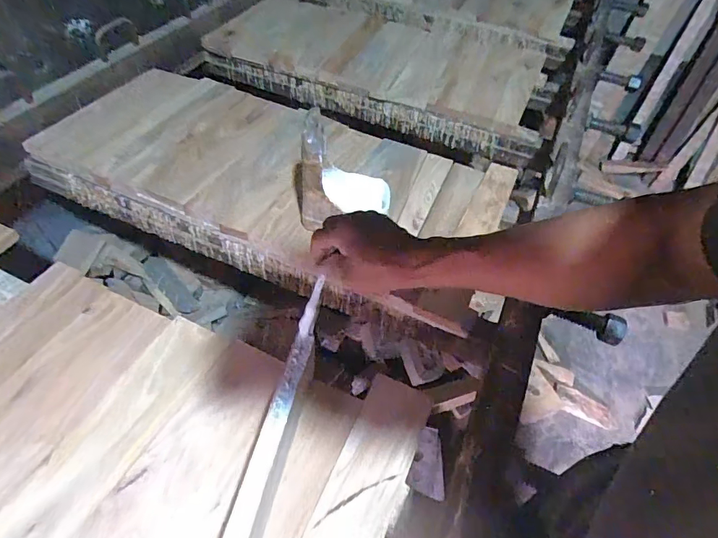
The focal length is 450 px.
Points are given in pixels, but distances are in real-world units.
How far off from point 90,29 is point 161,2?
0.226m

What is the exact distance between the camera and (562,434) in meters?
1.380

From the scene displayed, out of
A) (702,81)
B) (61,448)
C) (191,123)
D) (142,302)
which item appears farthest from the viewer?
(702,81)

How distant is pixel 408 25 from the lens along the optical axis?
4.609 ft

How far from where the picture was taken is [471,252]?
432 millimetres

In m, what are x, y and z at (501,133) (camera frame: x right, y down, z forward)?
(0.381, -0.363, 1.206)

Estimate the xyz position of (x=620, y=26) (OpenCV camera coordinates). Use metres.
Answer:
(0.989, -0.918, 1.706)

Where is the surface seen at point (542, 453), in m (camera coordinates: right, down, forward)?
(0.551, 0.555, 1.353)

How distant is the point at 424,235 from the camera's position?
2.810 feet

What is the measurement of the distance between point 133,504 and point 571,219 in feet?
1.841

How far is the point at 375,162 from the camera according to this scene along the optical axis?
0.975 m

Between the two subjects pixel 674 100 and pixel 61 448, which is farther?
pixel 674 100

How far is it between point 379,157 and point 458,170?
0.587 ft

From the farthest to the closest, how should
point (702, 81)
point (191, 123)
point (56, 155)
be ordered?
point (702, 81)
point (191, 123)
point (56, 155)

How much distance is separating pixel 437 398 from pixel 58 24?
3.793ft

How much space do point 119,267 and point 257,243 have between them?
0.673m

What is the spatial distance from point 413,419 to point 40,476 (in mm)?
460

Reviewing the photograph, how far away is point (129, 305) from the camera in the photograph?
2.257ft

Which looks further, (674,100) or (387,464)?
(674,100)

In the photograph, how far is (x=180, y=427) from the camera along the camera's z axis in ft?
1.913

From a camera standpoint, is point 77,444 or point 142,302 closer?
point 77,444

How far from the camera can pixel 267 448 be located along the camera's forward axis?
0.492m

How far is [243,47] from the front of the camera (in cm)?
124.0
